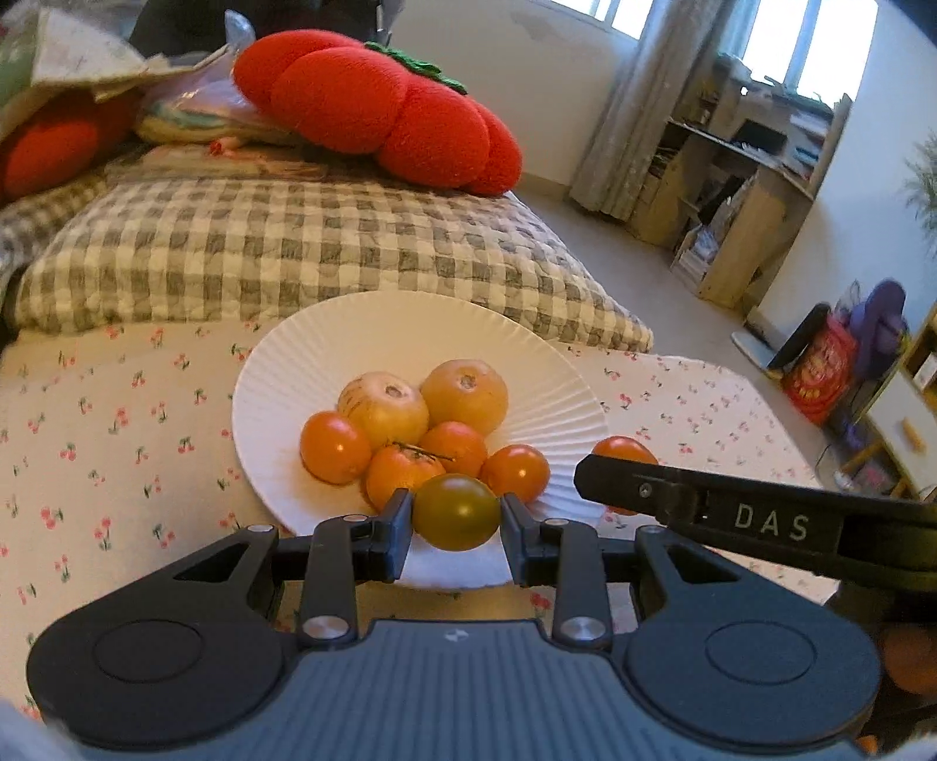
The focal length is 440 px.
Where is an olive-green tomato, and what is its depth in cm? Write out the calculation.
Position in the image: (457, 513)
Edge pixels: (456, 473), (456, 551)
Apparent size = 551 - 473 = 78 px
Real size ≈ 2.7 cm
Distance = focal length * real size / apparent size = 440 * 2.7 / 78 = 15.2 cm
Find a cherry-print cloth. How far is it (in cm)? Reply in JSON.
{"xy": [122, 474], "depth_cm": 19.3}
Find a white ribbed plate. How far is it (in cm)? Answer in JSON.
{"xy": [297, 371], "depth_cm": 24.1}
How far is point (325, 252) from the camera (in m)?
0.31
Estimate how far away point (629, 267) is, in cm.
173.6
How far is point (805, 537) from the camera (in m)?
0.07
